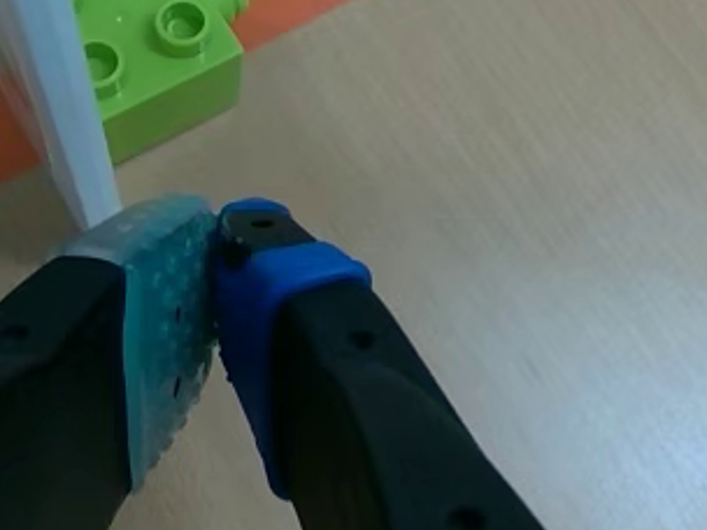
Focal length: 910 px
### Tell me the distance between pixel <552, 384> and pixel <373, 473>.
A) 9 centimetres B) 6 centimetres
A

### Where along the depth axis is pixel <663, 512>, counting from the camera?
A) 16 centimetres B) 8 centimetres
A

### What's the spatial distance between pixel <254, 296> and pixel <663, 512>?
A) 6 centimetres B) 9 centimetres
B

